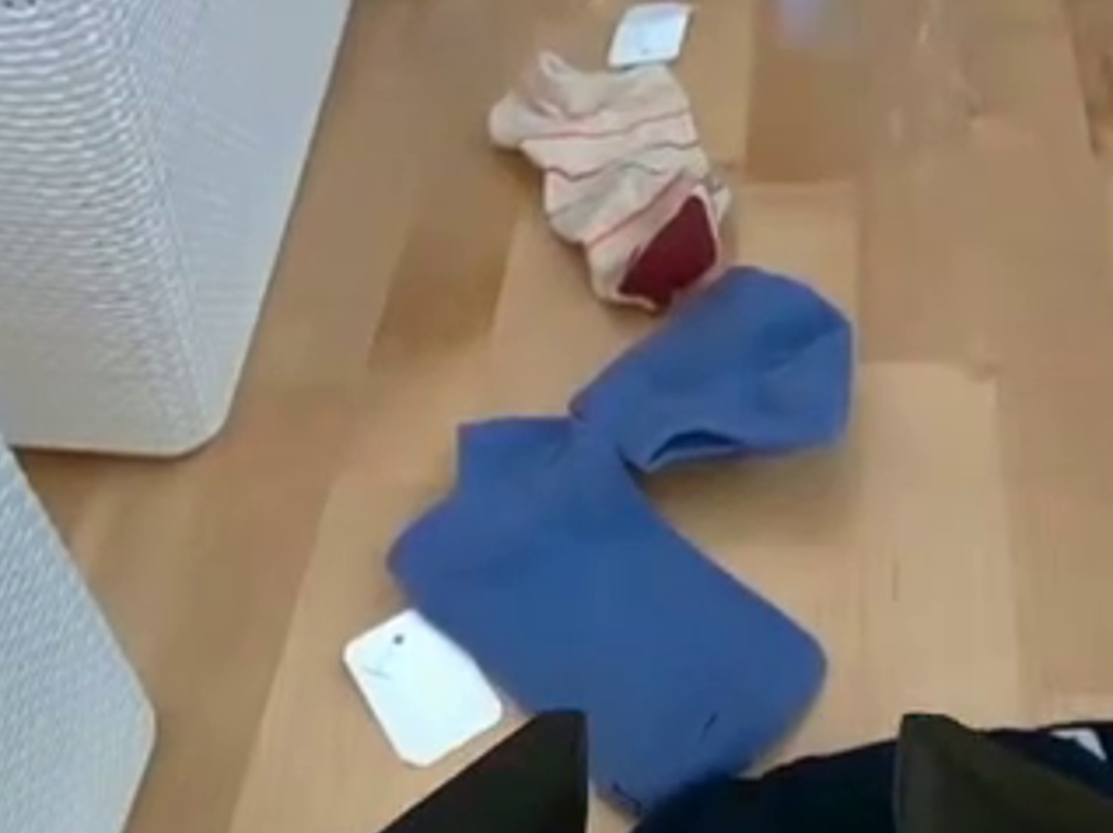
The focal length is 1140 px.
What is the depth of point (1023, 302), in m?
0.415
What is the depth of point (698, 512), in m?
0.381
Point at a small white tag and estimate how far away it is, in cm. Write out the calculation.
Pixel: (428, 694)
Endpoints: (373, 713), (466, 657)
Apparent size = √((466 - 373)² + (713 - 657)²) = 109 px
True size ≈ 3.3 cm
Depth = focal length · true size / apparent size = 1140 · 3.3 / 109 = 34.5 cm
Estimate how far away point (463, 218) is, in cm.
47.6
